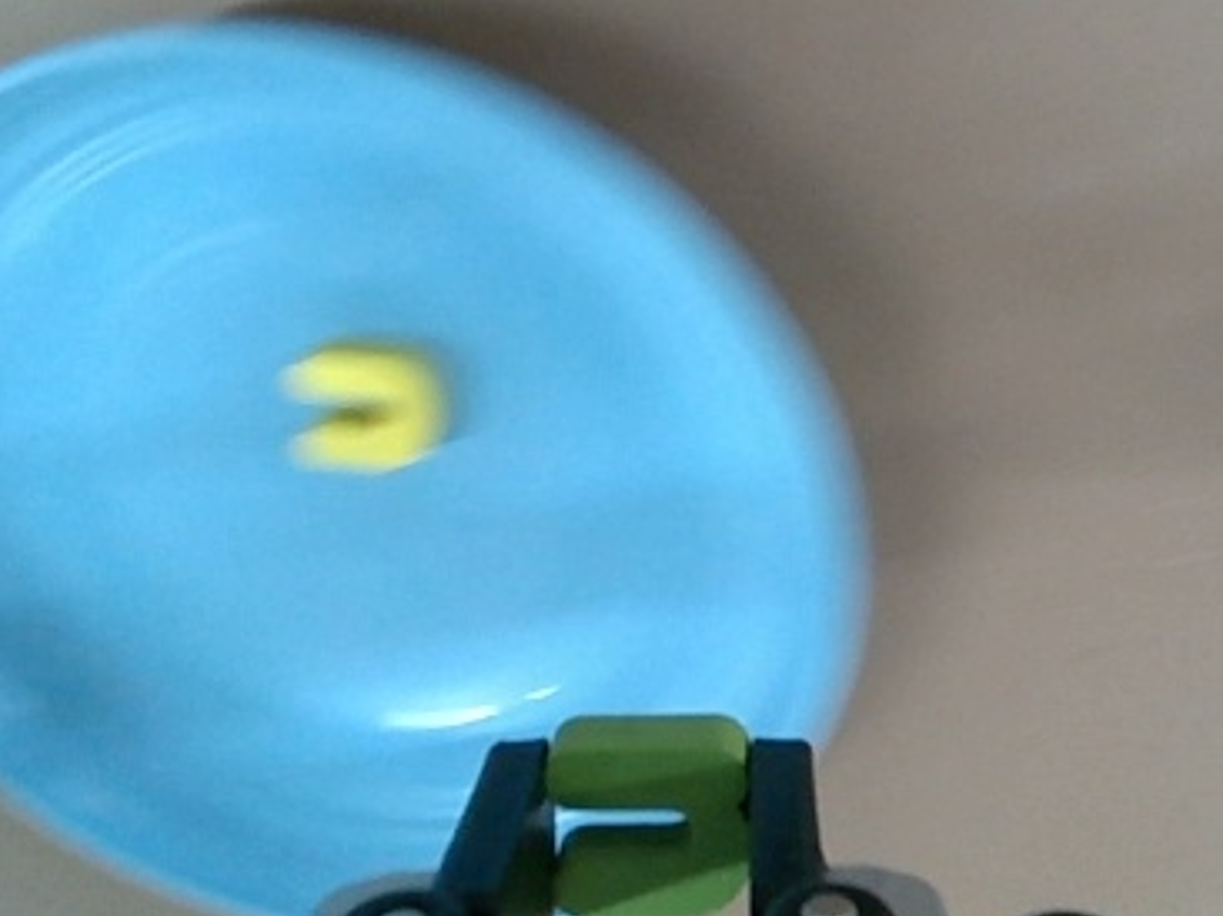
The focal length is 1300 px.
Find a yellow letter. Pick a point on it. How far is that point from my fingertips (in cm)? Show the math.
Where the fingertips would meet: pixel (651, 815), depth ~ 16.4 cm
Yellow letter: pixel (365, 409), depth ~ 24.3 cm
Forward = object depth - fingertip depth = 24.3 - 16.4 = 7.9 cm
Right of the fingertips ~ -5.8 cm
Down from the fingertips ~ -4.6 cm
Straight-line distance = sqrt(forward**2 + right**2 + down**2) = sqrt(7.9**2 + (-5.8)**2 + (-4.6)**2) = 10.8 cm
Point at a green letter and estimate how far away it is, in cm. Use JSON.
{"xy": [656, 767], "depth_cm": 14.8}
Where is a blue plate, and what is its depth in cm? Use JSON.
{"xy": [55, 513], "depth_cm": 25.9}
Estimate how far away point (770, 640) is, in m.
0.249
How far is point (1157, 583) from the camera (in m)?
0.255
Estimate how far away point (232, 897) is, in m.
0.279
